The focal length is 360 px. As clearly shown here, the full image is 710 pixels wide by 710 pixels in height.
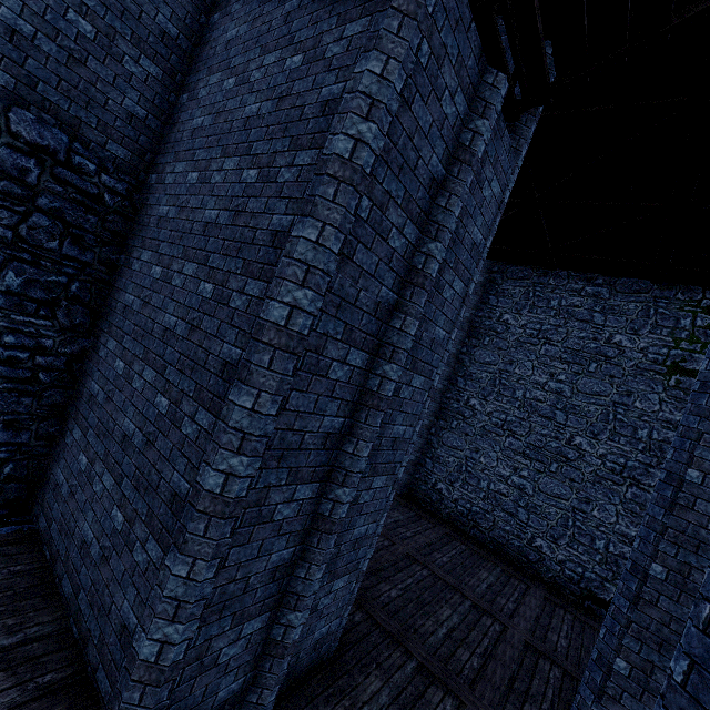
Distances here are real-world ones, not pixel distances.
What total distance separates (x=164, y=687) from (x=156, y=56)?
8587 mm

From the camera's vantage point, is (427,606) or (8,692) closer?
(8,692)

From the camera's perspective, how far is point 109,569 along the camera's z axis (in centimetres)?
420

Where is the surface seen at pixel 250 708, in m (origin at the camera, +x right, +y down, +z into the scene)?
(-1.18, 3.97, 3.99)

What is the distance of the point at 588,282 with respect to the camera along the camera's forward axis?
12.1m

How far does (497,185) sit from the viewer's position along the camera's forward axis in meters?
5.10

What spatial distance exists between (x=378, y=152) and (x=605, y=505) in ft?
39.7

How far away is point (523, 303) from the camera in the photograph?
1315 centimetres

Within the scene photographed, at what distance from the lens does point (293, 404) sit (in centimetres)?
322

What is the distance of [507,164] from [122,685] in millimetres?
7269

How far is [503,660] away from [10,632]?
7.68m

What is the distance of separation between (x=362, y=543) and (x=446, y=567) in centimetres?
579

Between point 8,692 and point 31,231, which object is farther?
point 31,231

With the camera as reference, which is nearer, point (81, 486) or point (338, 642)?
point (81, 486)

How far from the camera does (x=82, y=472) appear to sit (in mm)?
5172

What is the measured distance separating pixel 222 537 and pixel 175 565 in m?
0.41

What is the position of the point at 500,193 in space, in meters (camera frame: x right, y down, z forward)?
(2.16, -2.39, 5.26)

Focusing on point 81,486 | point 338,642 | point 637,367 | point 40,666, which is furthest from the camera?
point 637,367

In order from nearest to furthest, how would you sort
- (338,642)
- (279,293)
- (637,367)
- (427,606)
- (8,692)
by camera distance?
1. (279,293)
2. (8,692)
3. (338,642)
4. (427,606)
5. (637,367)

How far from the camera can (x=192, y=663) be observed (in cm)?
320

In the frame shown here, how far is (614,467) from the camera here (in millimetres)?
10625

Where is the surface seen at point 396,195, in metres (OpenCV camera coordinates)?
(0.41, -1.56, 3.48)

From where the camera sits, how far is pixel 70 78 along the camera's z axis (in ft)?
17.4
